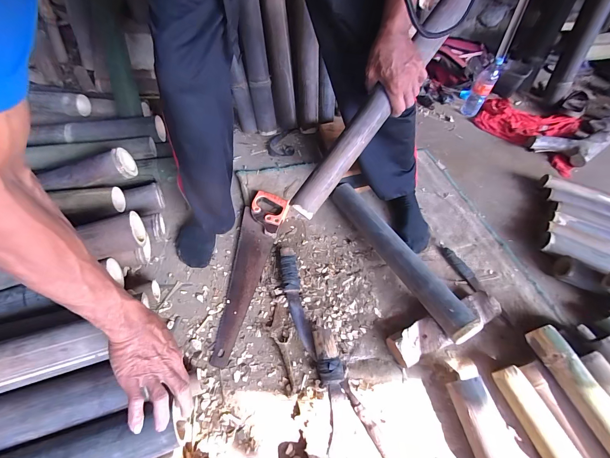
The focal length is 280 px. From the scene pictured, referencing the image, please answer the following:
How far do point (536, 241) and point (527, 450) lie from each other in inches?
23.01

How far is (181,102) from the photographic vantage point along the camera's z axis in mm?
477

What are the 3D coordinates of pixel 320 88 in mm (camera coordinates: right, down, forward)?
(58, -510, 1018)

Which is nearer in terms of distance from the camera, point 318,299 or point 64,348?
point 64,348

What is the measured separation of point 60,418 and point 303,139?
3.235ft

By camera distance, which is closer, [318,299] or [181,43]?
[181,43]

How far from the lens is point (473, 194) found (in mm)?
1008

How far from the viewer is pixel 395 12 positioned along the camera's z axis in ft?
1.53

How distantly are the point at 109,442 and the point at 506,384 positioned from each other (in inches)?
28.90

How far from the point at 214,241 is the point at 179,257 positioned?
0.10m

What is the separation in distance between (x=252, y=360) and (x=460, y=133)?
123.3cm

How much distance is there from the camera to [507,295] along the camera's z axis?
0.78 meters

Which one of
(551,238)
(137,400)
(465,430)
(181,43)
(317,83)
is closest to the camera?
(137,400)

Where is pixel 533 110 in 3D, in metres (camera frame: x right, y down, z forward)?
(1.075, -0.559, 1.320)

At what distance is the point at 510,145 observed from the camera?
3.800ft

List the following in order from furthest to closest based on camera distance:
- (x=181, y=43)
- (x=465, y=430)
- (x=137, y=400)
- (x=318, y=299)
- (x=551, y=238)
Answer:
(x=551, y=238) > (x=318, y=299) > (x=465, y=430) > (x=181, y=43) > (x=137, y=400)

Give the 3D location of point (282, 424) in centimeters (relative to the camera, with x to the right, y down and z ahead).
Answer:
(-4.7, 40.1, 57.5)

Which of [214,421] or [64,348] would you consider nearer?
[64,348]

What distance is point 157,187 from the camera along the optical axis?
82.0 centimetres

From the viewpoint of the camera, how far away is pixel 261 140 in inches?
41.81

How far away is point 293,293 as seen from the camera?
72.2 centimetres

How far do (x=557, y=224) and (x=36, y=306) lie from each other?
1352 millimetres

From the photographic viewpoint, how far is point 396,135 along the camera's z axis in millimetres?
715
